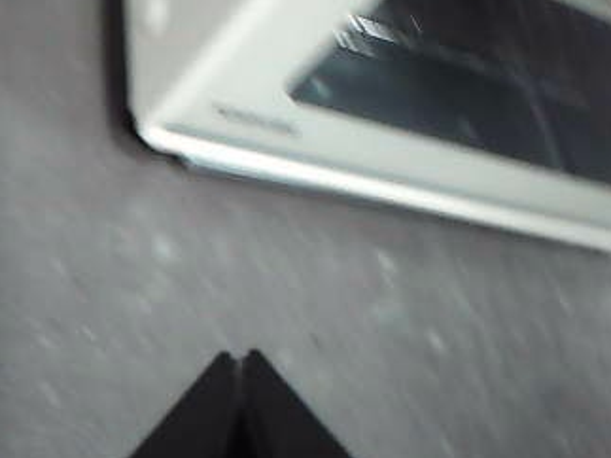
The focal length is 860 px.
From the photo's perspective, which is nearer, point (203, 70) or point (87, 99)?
point (203, 70)

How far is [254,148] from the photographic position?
1.189ft

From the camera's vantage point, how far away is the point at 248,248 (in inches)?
15.14

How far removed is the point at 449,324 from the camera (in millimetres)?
438

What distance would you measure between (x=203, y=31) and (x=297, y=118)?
0.200 ft

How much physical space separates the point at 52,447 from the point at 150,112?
12.9 cm

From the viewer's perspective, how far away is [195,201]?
14.96 inches

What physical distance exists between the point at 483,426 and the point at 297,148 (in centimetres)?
16.0

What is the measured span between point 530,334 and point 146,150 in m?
0.23

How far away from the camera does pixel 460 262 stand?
46.9 cm

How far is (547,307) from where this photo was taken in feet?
1.62

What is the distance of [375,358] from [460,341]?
60 mm

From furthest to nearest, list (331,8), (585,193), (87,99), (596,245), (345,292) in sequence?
(596,245) → (585,193) → (345,292) → (87,99) → (331,8)

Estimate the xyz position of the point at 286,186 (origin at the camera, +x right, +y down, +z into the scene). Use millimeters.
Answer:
(-9, -21, 418)

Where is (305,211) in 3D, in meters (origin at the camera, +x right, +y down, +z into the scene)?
(0.000, -0.009, 0.419)

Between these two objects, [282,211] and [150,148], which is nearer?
[150,148]

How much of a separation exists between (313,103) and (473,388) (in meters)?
0.17

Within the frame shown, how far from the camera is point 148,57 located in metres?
0.34

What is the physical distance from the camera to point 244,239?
0.39 meters

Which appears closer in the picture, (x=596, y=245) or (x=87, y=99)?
(x=87, y=99)

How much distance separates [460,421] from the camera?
1.347 feet

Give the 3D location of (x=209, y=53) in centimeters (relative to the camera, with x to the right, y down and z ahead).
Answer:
(-3.4, -6.3, 30.2)

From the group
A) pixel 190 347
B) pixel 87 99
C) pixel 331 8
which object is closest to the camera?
pixel 331 8
